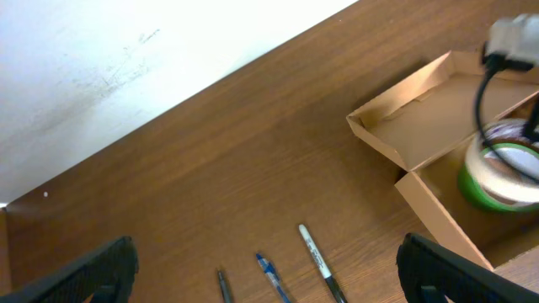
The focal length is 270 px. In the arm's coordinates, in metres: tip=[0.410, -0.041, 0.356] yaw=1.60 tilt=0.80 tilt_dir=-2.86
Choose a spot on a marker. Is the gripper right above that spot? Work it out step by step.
Marker: at (317, 257)
Spot straight below the gripper: (326, 242)
Offset right in the picture ~ -0.015 m
Offset up in the picture ~ -0.022 m
Picture right, in the arm's axes = (cos(yaw), sin(yaw)) = (cos(1.60), sin(1.60)) = (-0.029, 1.000)
Picture up, in the arm's axes = (-sin(yaw), cos(yaw)) = (-1.000, -0.029)
Move = offset right * picture right + offset up * picture up = -0.015 * (-0.029, 1.000) + (-0.022) * (-1.000, -0.029) = (0.022, -0.014) m
Target = tip + move = (0.410, -0.041) + (0.022, -0.014) = (0.432, -0.055) m
Length of the move = sqrt(0.022**2 + (-0.014)**2) = 0.026 m
Lined up (within 0.02 m)? 0.026 >= 0.02, so no
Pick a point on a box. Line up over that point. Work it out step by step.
Box: at (414, 123)
Spot straight below the gripper: (326, 242)
Offset right in the picture ~ 0.139 m
Offset up in the picture ~ 0.166 m
Picture right, in the arm's axes = (cos(yaw), sin(yaw)) = (cos(1.60), sin(1.60)) = (-0.029, 1.000)
Picture up, in the arm's axes = (-sin(yaw), cos(yaw)) = (-1.000, -0.029)
Move = offset right * picture right + offset up * picture up = 0.139 * (-0.029, 1.000) + 0.166 * (-1.000, -0.029) = (-0.170, 0.134) m
Target = tip + move = (0.410, -0.041) + (-0.170, 0.134) = (0.240, 0.093) m
Length of the move = sqrt((-0.170)**2 + 0.134**2) = 0.216 m
Lined up before the move (within 0.02 m)? 0.216 >= 0.02, so no
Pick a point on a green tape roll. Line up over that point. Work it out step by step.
Green tape roll: at (474, 193)
Spot straight below the gripper: (326, 242)
Offset right in the picture ~ 0.202 m
Offset up in the picture ~ 0.064 m
Picture right, in the arm's axes = (cos(yaw), sin(yaw)) = (cos(1.60), sin(1.60)) = (-0.029, 1.000)
Picture up, in the arm's axes = (-sin(yaw), cos(yaw)) = (-1.000, -0.029)
Move = offset right * picture right + offset up * picture up = 0.202 * (-0.029, 1.000) + 0.064 * (-1.000, -0.029) = (-0.070, 0.200) m
Target = tip + move = (0.410, -0.041) + (-0.070, 0.200) = (0.340, 0.159) m
Length of the move = sqrt((-0.070)**2 + 0.200**2) = 0.212 m
Lined up before the move (within 0.02 m)? 0.212 >= 0.02, so no
